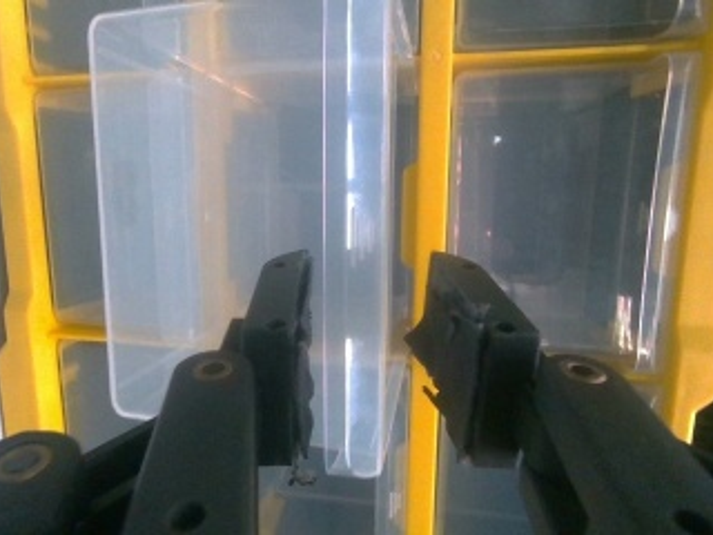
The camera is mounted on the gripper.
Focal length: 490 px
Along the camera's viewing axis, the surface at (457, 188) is 199 mm out.
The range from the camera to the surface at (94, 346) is 230 mm.
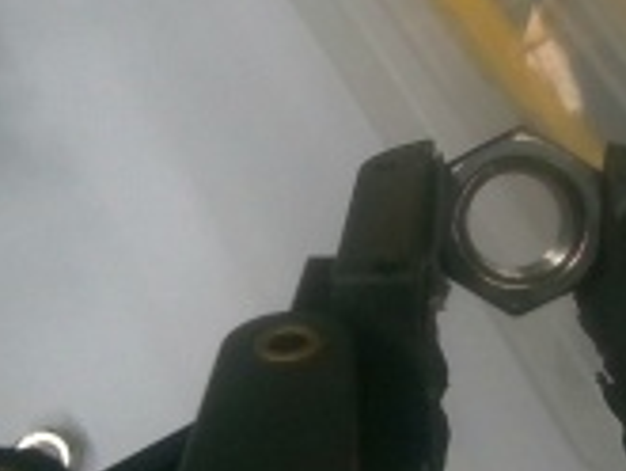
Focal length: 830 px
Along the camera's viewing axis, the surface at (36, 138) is 352 mm out.
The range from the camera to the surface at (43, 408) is 327 mm.
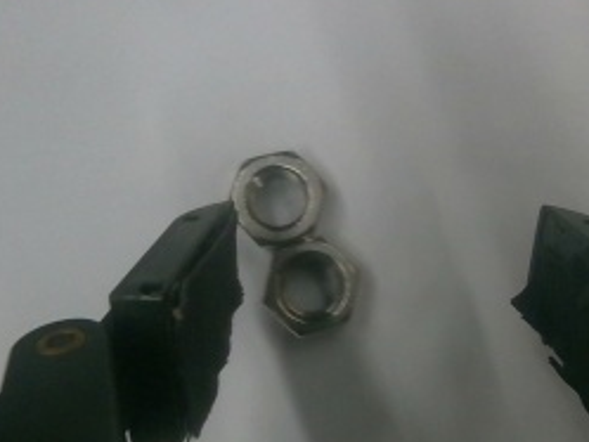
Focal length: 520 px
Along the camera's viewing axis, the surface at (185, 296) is 73 mm out.
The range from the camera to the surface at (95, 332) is 69 mm.
